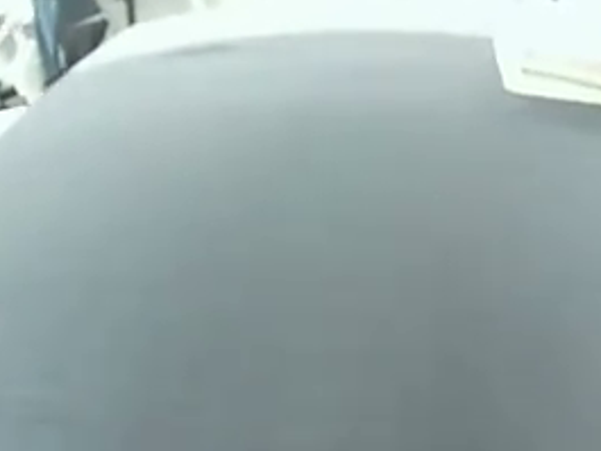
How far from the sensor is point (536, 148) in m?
0.395

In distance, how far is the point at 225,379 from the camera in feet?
0.842

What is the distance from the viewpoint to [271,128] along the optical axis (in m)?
0.472

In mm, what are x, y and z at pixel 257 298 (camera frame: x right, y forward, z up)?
(-27, 299, -44)

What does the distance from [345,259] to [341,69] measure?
0.338 m

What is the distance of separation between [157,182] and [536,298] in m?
0.333

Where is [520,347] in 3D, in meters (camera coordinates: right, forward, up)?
(0.120, 0.238, -0.065)

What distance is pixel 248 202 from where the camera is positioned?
0.379m

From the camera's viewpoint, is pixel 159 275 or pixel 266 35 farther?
pixel 266 35

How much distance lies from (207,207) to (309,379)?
0.186 metres

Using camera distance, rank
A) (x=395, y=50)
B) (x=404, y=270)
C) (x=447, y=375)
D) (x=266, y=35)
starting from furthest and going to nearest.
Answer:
(x=266, y=35)
(x=395, y=50)
(x=404, y=270)
(x=447, y=375)

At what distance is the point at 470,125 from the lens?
1.421 ft

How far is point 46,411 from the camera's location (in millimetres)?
265

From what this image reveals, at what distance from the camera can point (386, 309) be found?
0.275m

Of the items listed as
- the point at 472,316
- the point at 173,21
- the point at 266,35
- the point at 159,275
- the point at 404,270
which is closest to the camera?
the point at 472,316

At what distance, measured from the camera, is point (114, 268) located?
1.152ft

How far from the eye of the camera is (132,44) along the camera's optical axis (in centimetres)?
90.2

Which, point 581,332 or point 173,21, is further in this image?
point 173,21

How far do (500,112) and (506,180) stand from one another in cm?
12.7

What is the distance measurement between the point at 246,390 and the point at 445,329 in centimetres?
11.6

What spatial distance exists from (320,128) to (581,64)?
29.8 centimetres

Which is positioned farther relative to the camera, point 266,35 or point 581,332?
point 266,35

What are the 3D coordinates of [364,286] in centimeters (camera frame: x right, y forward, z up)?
(3.9, 29.2, -3.8)
